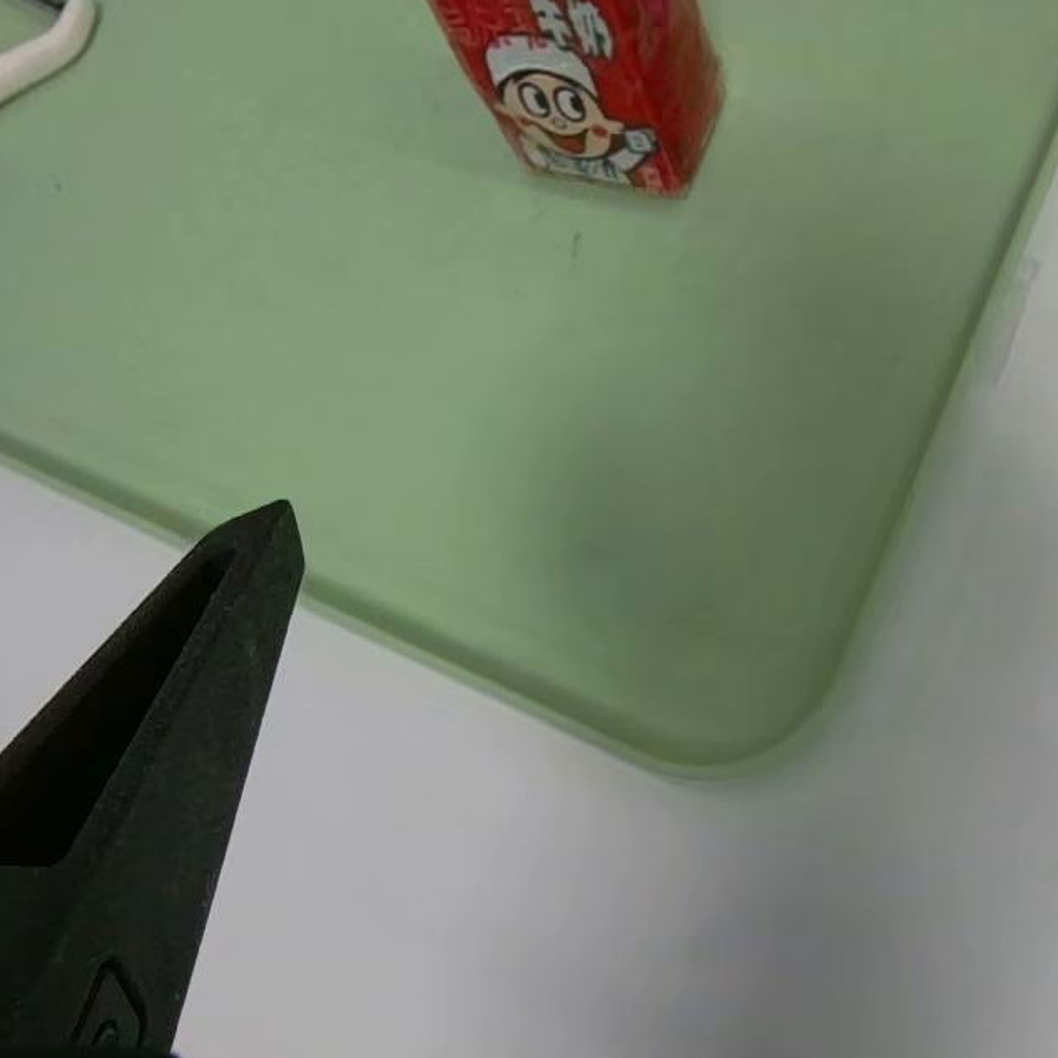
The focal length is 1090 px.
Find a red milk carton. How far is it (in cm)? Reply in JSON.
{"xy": [582, 45], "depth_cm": 23.1}
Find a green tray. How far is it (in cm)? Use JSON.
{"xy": [582, 393], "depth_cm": 27.9}
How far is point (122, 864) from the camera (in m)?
0.076
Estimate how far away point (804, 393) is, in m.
0.261
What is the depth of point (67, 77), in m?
0.358
